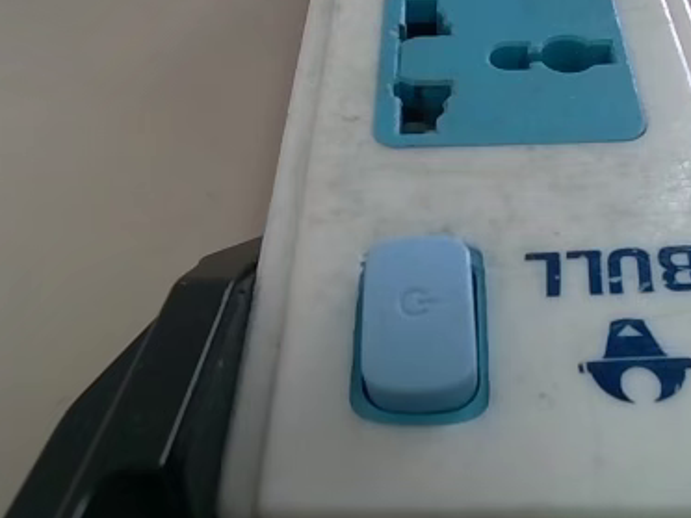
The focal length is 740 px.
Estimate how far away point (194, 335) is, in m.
0.07
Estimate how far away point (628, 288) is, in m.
0.07
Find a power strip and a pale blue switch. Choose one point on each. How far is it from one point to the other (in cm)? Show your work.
Power strip: pixel (534, 387), depth: about 6.6 cm
Pale blue switch: pixel (418, 323), depth: about 6.8 cm
Offset in the image plane: about 1.2 cm
Depth offset = 6.8 - 6.6 = 0.2 cm
Total distance = sqrt(offset in the image plane^2 + depth offset^2) = sqrt(1.2^2 + 0.2^2) = 1.2 cm
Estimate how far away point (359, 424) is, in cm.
6.5
